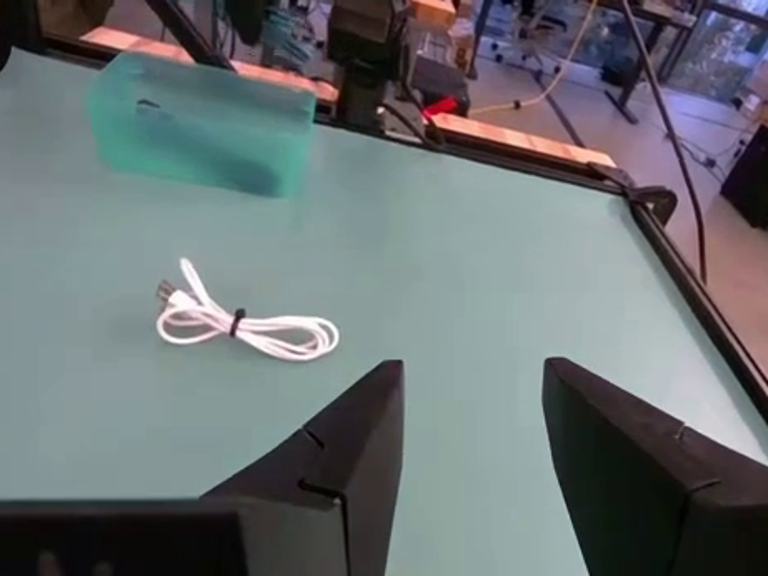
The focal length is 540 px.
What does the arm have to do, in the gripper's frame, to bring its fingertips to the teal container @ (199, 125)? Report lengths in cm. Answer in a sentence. Shift 21.0 cm to the left, 2.9 cm up and 38.1 cm forward.
